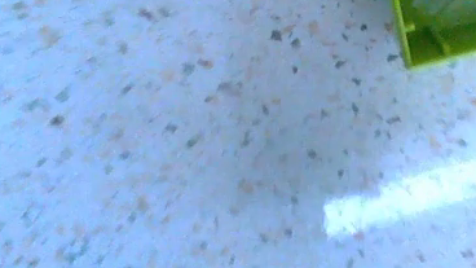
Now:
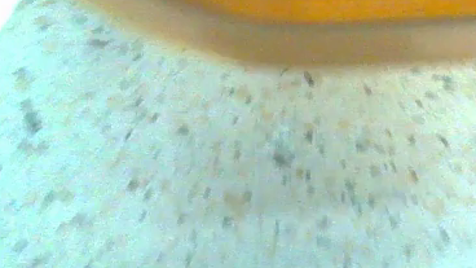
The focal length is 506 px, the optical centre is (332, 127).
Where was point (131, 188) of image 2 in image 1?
[275, 41]
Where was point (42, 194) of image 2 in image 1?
[178, 70]
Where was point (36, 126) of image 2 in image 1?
out of view
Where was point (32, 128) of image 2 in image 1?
out of view
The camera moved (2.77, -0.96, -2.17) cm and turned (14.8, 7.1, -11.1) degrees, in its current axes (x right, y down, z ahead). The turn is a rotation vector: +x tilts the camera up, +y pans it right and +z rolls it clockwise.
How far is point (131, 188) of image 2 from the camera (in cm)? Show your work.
In image 1: (275, 41)
Lens distortion: small
With the camera's turn undone = (275, 41) rotated by (-14.8, -7.1, 11.1) degrees = (217, 156)
Parallax in x = 217 − 131 = 86 px
Pixels from centre = 217 − 332 = -115 px
Depth = (focal length × move right − pixels from centre × move ahead) ÷ parallax = (506 × 2.77 − (-115) × (-2.17)) ÷ 86 = (1401.62 − 249.55) ÷ 86 = 1152.07 ÷ 86 = 13.4 cm
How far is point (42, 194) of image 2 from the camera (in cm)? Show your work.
In image 1: (178, 70)
Lens distortion: small
With the camera's turn undone = (178, 70) rotated by (-14.8, -7.1, 11.1) degrees = (109, 165)
Parallax in x = 109 − 42 = 67 px
Pixels from centre = 109 − 332 = -223 px
Depth = (focal length × move right − pixels from centre × move ahead) ÷ parallax = (506 × 2.77 − (-223) × (-2.17)) ÷ 67 = (1401.62 − 483.91) ÷ 67 = 917.71 ÷ 67 = 13.7 cm
